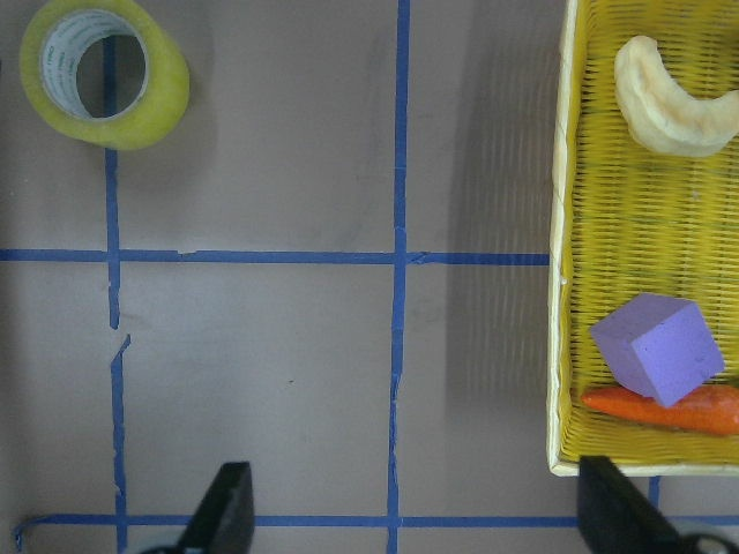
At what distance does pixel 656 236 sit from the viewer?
0.458 meters

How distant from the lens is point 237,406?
47.6 cm

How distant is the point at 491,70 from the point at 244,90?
207mm

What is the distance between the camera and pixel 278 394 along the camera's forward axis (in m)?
0.475

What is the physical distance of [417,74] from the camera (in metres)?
0.447

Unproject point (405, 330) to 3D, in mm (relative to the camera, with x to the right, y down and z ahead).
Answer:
(31, 45, 470)

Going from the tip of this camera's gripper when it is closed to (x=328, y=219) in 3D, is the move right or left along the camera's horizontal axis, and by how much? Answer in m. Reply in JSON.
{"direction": "left", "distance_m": 0.048}

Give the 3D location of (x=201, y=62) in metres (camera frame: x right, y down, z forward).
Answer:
(-0.141, -0.180, 0.445)

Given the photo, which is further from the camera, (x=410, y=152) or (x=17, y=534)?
(x=17, y=534)

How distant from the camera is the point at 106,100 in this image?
447 millimetres

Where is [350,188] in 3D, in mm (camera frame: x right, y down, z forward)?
(-17, -77, 457)

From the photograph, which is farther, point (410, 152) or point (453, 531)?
point (453, 531)

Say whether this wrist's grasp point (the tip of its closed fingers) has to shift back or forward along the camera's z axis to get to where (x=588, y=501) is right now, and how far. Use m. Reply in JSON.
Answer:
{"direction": "back", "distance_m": 0.021}

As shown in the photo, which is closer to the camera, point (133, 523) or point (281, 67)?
point (281, 67)

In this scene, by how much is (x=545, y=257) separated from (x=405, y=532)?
27.9 cm

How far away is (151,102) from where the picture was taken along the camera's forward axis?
0.402 m

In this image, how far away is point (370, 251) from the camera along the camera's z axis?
46.2 cm

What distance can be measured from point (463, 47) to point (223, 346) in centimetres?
32.6

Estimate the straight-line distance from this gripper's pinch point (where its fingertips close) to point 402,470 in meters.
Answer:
0.344

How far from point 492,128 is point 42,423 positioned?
47.2 cm

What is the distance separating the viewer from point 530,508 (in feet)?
1.607

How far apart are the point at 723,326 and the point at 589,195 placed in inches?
6.55

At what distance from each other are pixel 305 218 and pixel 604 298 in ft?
0.869

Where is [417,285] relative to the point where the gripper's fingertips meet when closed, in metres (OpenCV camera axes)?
(0.028, -0.052, 0.306)

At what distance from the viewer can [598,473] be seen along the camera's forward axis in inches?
5.25
